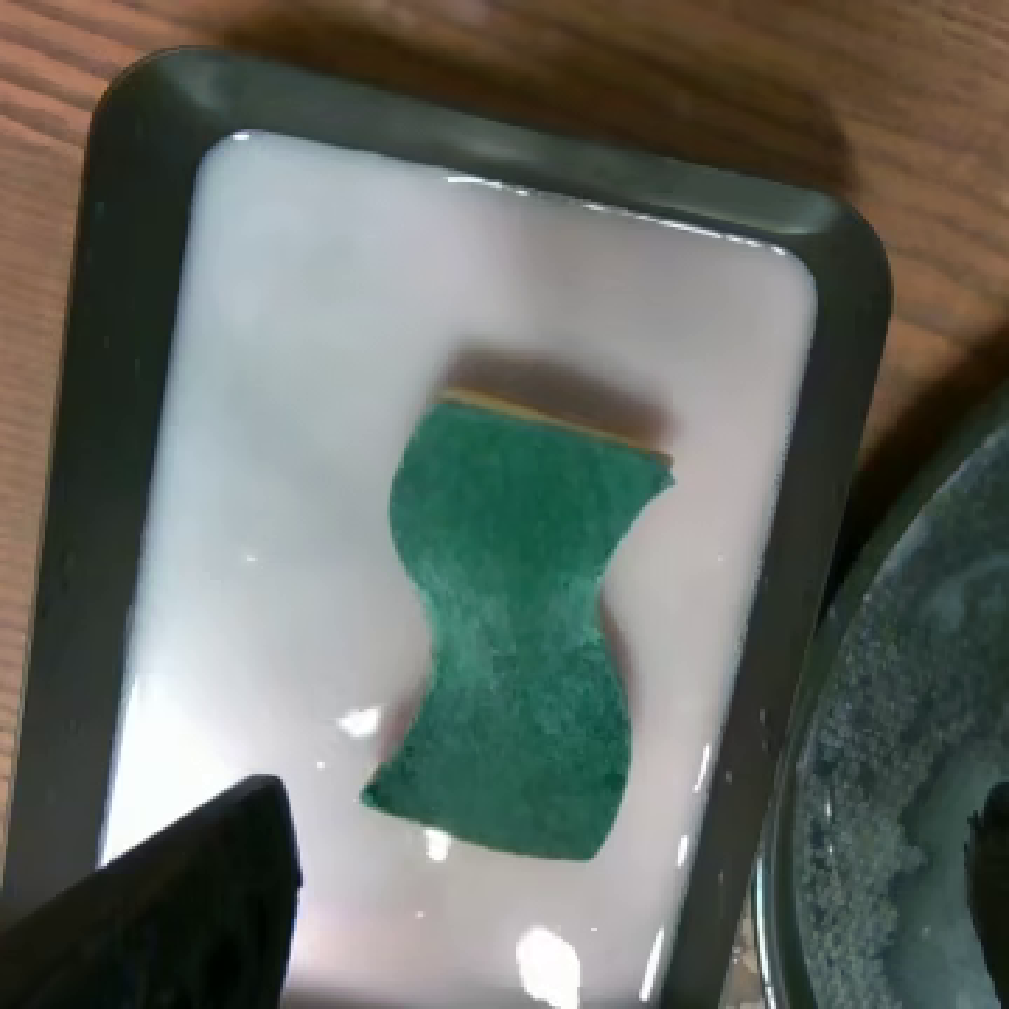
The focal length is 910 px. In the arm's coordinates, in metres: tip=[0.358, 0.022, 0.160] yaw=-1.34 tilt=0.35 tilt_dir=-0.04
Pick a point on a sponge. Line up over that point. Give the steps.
Sponge: at (525, 489)
Where the gripper would land: (577, 571)
Offset right in the image ~ -0.013 m
Offset up in the image ~ 0.022 m
Image right, in the arm's axes = (cos(yaw), sin(yaw)) = (cos(-1.34), sin(-1.34)) = (0.229, -0.973)
Image up, in the arm's axes = (-sin(yaw), cos(yaw)) = (0.973, 0.229)
Move = offset right * image right + offset up * image up = -0.013 * (0.229, -0.973) + 0.022 * (0.973, 0.229) = (0.018, 0.018) m
New position = tip + move = (0.358, 0.022) + (0.018, 0.018) = (0.376, 0.040) m
Length of the move = sqrt(0.018**2 + 0.018**2) = 0.025 m
Lined up before moving (within 0.02 m)? 0.025 >= 0.02, so no
